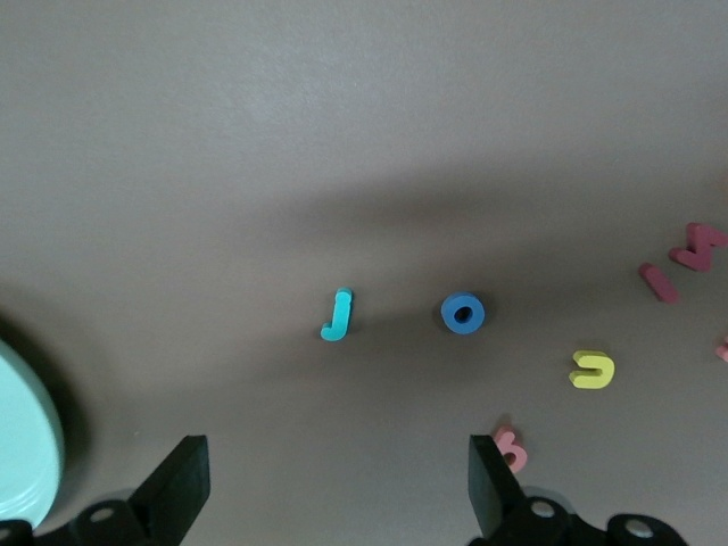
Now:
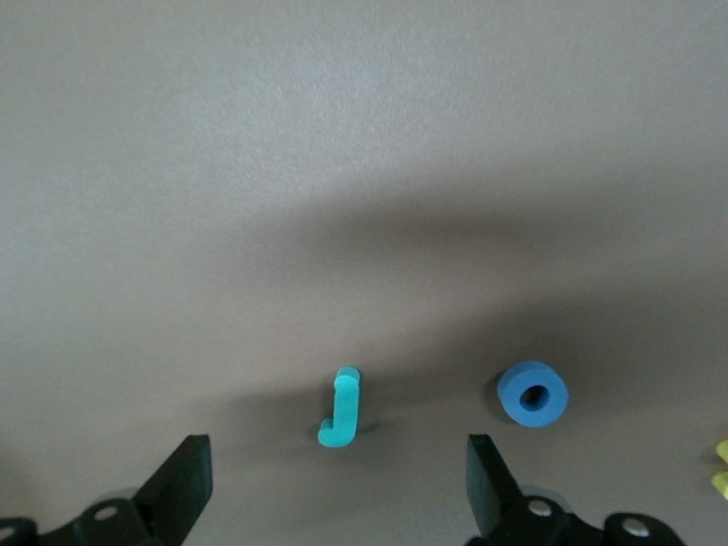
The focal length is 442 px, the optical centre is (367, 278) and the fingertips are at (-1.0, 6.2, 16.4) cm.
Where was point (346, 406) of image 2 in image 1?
[341, 314]
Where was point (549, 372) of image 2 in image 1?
[474, 298]
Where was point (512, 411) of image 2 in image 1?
[449, 323]
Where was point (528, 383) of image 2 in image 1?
[460, 305]
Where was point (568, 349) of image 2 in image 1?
[487, 285]
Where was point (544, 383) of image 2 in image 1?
[470, 305]
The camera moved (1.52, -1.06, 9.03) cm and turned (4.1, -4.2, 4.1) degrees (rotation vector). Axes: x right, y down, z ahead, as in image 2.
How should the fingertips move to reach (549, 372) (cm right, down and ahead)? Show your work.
Same point in image 1: (474, 298)
Lens distortion: small
Without the rotation = (474, 298) rotated by (-4.1, 4.2, -4.1) degrees = (512, 321)
Disparity in y = 321 − 372 = -51 px
Pixels from centre = 321 − 278 = 43 px
Depth = (focal length × move down − pixels from centre × move ahead) ÷ disparity = (442 × (-1.06) − 43 × 9.03) ÷ (-51) = (-468.52 − 388.29) ÷ (-51) = -856.81 ÷ (-51) = 16.8 cm
Right of the camera = (x − centre x) × depth ÷ focal length = (549 − 367) × 16.8 ÷ 442 = 6.9 cm
Down from the camera = (y − centre y) × depth ÷ focal length = (372 − 278) × 16.8 ÷ 442 = 3.6 cm
From the fingertips = (right, down, depth) − fingertips = (6.9, 3.6, 16.8) − (-1.0, 6.2, 16.4) = (7.9, -2.6, 0.4) cm
Would the fingertips close on that exact spot? no
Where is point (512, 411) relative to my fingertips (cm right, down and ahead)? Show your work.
Same point in image 1: (449, 323)
Lens distortion: small
Without the rotation = (449, 323) rotated by (-4.1, 4.2, -4.1) degrees = (488, 349)
Disparity in y = 349 − 411 = -62 px
Pixels from centre = 349 − 278 = 71 px
Depth = (focal length × move down − pixels from centre × move ahead) ÷ disparity = (442 × (-1.06) − 71 × 9.03) ÷ (-62) = (-468.52 − 641.13) ÷ (-62) = -1109.65 ÷ (-62) = 17.9 cm
Right of the camera = (x − centre x) × depth ÷ focal length = (512 − 367) × 17.9 ÷ 442 = 5.9 cm
Down from the camera = (y − centre y) × depth ÷ focal length = (411 − 278) × 17.9 ÷ 442 = 5.4 cm
From the fingertips = (right, down, depth) − fingertips = (5.9, 5.4, 17.9) − (-1.0, 6.2, 16.4) = (6.9, -0.8, 1.5) cm
Would the fingertips close on that exact spot? no
